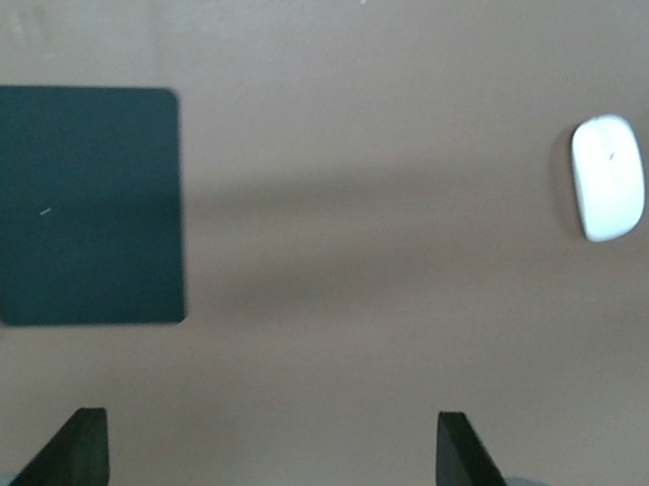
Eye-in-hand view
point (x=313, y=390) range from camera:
541 mm
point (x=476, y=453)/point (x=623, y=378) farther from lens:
Point (x=623, y=378)
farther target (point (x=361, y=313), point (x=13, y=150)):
Point (x=361, y=313)
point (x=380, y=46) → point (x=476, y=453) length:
396 mm
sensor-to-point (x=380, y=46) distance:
461 mm
